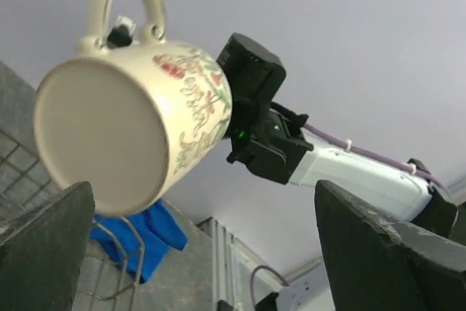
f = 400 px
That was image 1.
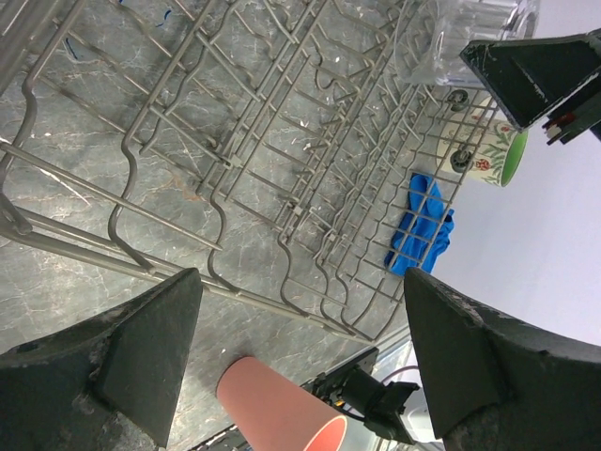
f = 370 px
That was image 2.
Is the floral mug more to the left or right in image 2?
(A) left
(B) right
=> (B)
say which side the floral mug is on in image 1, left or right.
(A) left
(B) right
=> (A)
